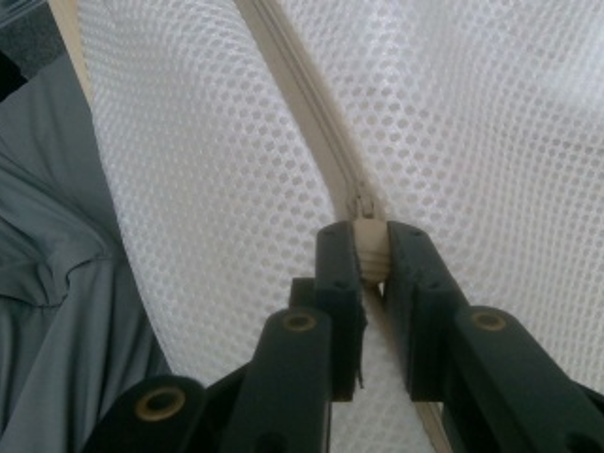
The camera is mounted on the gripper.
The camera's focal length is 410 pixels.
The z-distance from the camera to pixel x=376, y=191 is 0.109 m.
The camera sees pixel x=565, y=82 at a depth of 0.154 m.
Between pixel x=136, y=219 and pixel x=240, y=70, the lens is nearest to pixel x=240, y=70.
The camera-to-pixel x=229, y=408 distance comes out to 0.063 m.
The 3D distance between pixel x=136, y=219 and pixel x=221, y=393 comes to 0.099 m.
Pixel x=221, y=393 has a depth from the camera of 0.062 m.
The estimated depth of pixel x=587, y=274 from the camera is 0.145 m.
